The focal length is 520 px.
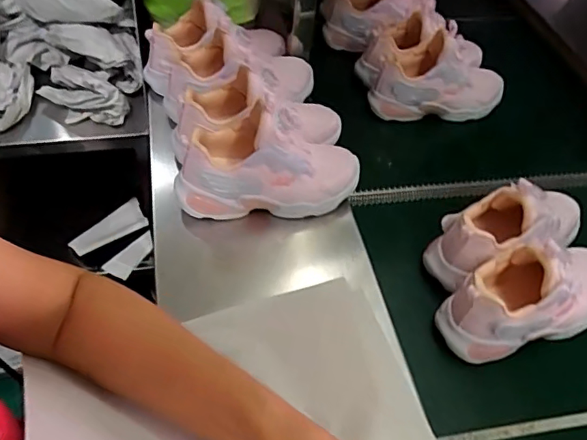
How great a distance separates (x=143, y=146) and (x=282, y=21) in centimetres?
40.9

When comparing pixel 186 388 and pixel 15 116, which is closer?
pixel 186 388

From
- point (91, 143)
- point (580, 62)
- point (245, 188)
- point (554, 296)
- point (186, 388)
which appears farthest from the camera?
point (580, 62)

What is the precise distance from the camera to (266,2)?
3.265 feet

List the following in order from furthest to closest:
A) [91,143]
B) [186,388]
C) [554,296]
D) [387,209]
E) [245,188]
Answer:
1. [91,143]
2. [387,209]
3. [245,188]
4. [554,296]
5. [186,388]

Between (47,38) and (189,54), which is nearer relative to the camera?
(189,54)

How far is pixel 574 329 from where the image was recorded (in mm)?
564

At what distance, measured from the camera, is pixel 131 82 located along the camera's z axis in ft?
2.548

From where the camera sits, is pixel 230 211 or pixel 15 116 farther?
pixel 15 116

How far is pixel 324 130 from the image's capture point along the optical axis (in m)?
0.676

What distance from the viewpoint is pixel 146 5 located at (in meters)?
0.802

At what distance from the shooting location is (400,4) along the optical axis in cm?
87.5

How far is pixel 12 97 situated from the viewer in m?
0.735

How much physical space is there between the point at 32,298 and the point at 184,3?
1.774 ft

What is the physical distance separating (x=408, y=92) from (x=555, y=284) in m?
0.364

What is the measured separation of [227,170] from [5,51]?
0.461 metres

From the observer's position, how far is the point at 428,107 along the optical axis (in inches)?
30.67

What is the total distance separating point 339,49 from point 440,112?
0.760 feet

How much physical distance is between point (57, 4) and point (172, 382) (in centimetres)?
60.6

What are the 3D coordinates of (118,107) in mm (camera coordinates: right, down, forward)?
(-250, -162, 736)

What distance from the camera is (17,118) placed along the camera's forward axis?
0.735 m

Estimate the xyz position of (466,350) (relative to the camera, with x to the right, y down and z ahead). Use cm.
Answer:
(17.2, 13.0, 52.6)

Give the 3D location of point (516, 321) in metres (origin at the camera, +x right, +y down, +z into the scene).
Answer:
(0.211, 0.096, 0.502)
